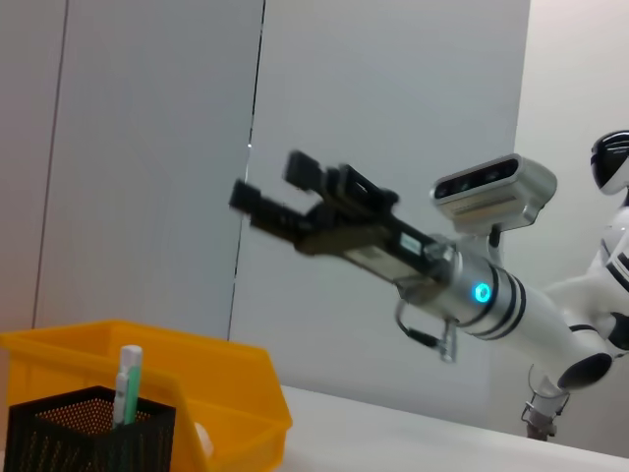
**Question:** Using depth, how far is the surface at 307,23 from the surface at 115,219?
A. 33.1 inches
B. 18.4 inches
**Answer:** B. 18.4 inches

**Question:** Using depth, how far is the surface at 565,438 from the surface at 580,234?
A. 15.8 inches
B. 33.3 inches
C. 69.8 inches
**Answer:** B. 33.3 inches

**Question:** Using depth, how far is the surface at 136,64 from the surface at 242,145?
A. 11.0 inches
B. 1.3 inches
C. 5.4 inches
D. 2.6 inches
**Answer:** A. 11.0 inches

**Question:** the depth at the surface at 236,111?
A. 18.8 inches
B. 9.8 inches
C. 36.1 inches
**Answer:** C. 36.1 inches

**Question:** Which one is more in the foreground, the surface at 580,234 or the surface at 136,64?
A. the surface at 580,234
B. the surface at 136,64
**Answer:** B. the surface at 136,64

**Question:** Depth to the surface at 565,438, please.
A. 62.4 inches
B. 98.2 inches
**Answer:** B. 98.2 inches

